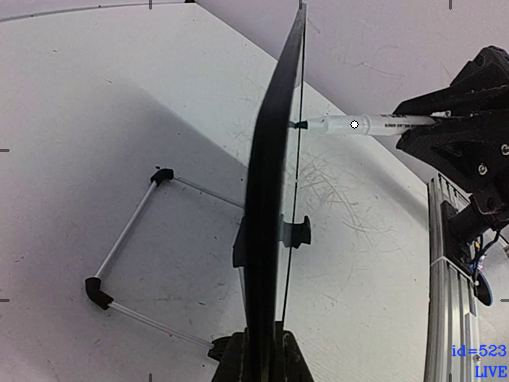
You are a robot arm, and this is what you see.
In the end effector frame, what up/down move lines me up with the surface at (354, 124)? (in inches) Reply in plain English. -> It's 1.6 in up.
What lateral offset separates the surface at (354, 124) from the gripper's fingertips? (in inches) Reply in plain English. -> 1.6 in right, more or less.
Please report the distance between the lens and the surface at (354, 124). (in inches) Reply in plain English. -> Its depth is about 6.0 in.
